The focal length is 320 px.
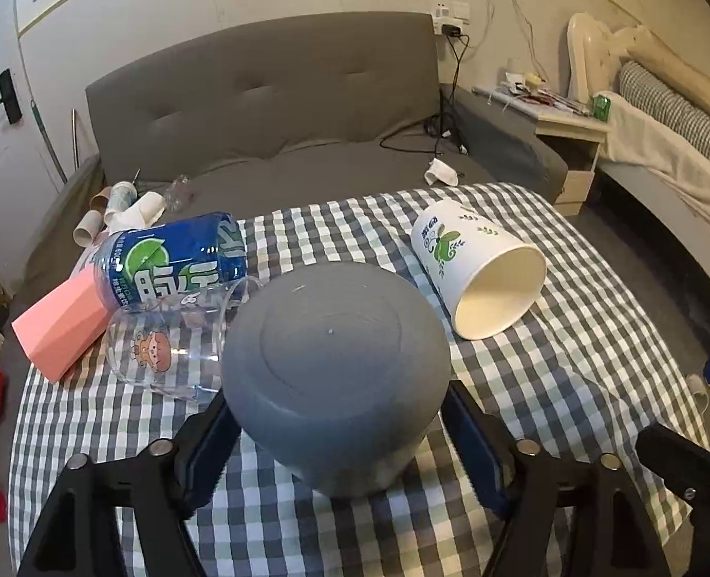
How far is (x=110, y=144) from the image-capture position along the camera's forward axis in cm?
70.4

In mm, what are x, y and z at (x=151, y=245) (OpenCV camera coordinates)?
(-132, -29, 175)

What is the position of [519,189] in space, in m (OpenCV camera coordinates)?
(0.191, -0.116, 0.320)

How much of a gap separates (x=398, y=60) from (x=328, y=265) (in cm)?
99.0

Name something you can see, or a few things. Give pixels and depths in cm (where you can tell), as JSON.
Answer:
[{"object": "white paper cup", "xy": [479, 273]}, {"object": "clear glass", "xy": [170, 346]}, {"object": "grey cup", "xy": [335, 366], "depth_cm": 7.5}, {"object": "pink cup", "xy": [62, 324]}, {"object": "blue bottle", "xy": [175, 258], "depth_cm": 17.1}]

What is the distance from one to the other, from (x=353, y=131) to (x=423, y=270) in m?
0.82

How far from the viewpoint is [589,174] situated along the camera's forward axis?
978mm

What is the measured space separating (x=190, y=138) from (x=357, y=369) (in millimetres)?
982

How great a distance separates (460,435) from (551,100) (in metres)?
1.27

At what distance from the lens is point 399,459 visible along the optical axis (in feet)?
0.29

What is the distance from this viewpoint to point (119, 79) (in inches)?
23.49

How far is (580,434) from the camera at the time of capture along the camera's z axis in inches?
5.44

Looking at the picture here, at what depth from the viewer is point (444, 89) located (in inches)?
33.94

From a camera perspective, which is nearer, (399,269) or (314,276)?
(314,276)

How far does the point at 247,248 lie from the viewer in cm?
25.9

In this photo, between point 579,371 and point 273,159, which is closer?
point 579,371

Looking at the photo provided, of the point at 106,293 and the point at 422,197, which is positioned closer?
the point at 106,293

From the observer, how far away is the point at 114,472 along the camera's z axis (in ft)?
0.18
